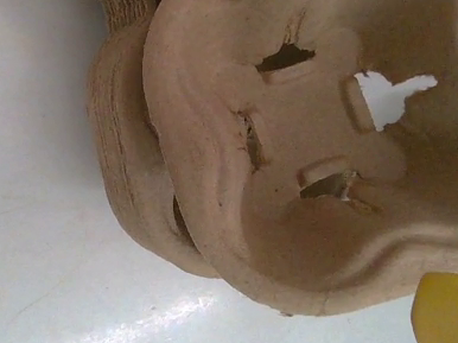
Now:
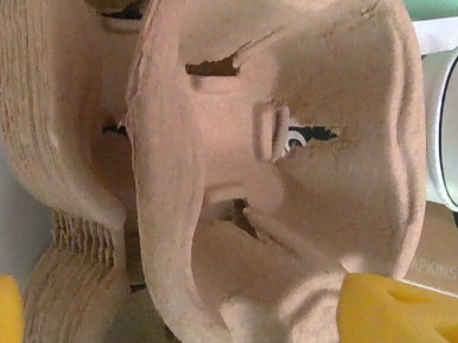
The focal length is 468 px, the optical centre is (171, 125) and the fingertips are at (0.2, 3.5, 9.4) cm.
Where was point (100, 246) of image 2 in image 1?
[135, 4]
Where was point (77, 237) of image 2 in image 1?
[121, 11]
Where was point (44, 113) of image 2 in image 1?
out of view
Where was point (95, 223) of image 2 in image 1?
out of view
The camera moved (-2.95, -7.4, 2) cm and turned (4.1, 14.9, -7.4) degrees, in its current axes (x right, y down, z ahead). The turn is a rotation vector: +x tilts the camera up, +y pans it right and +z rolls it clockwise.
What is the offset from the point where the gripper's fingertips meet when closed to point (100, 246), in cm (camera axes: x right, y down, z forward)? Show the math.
Match in image 1: (135, 4)
Lens distortion: small
Corrected for the turn = (135, 4) rotated by (-4.1, -14.9, 7.4) degrees = (24, 22)
Shift in y = 22 - 246 = -224 px
Pixels from centre = 22 - 125 = -103 px
Depth = (focal length * move down - pixels from centre * move ahead) / shift = (468 * (-7.4) - (-103) * 2) / (-224) = (-3463.2 - (-206)) / (-224) = -3257.2 / (-224) = 14.5 cm
Right of the camera = (x - centre x) * depth / focal length = (100 - 171) * 14.5 / 468 = -2.2 cm
Down from the camera = (y - centre y) * depth / focal length = (246 - 125) * 14.5 / 468 = 3.7 cm
From the fingertips = (right, down, depth) - fingertips = (-2.2, 3.7, 14.5) - (0.2, 3.5, 9.4) = (-2.4, 0.2, 5.1) cm
Is that point where the fingertips would close? no
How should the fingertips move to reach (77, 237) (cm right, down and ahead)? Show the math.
Match in image 1: (121, 11)
Lens distortion: small
Corrected for the turn = (121, 11) rotated by (-4.1, -14.9, 7.4) degrees = (8, 26)
Shift in y = 26 - 237 = -211 px
Pixels from centre = 26 - 125 = -99 px
Depth = (focal length * move down - pixels from centre * move ahead) / shift = (468 * (-7.4) - (-99) * 2) / (-211) = (-3463.2 - (-198)) / (-211) = -3265.2 / (-211) = 15.5 cm
Right of the camera = (x - centre x) * depth / focal length = (77 - 171) * 15.5 / 468 = -3.1 cm
Down from the camera = (y - centre y) * depth / focal length = (237 - 125) * 15.5 / 468 = 3.7 cm
From the fingertips = (right, down, depth) - fingertips = (-3.1, 3.7, 15.5) - (0.2, 3.5, 9.4) = (-3.3, 0.2, 6.1) cm
Is that point where the fingertips would close? no
